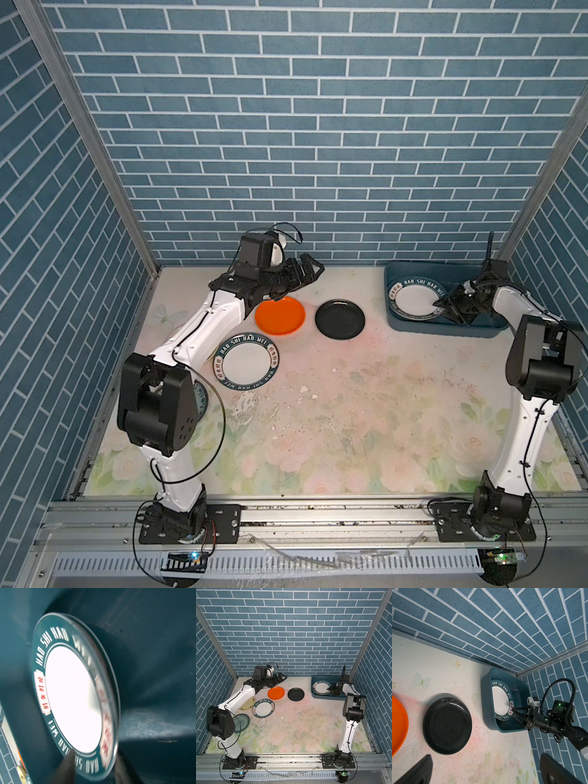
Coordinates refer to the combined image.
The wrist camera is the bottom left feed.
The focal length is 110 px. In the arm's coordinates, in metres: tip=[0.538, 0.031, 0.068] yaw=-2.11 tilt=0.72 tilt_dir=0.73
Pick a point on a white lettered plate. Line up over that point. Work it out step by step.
White lettered plate: pixel (73, 698)
Going straight down, the gripper lands at: (102, 741)
Gap right in the image ≈ -0.054 m
Gap up in the image ≈ 0.026 m
Image right, in the arm's axes = (cos(yaw), sin(yaw)) = (cos(-2.11), sin(-2.11)) = (-0.513, -0.858)
Image up, in the arm's axes = (-sin(yaw), cos(yaw)) = (0.858, -0.513)
Move = gap right × image right + gap up × image up = -0.054 × (-0.513, -0.858) + 0.026 × (0.858, -0.513) = (0.050, 0.033) m
New position = tip + move = (0.538, 0.031) + (0.050, 0.033) = (0.588, 0.064) m
Length of the move = √(0.050² + 0.033²) = 0.060 m
Lined up already (within 0.02 m)? 0.060 ≥ 0.02, so no
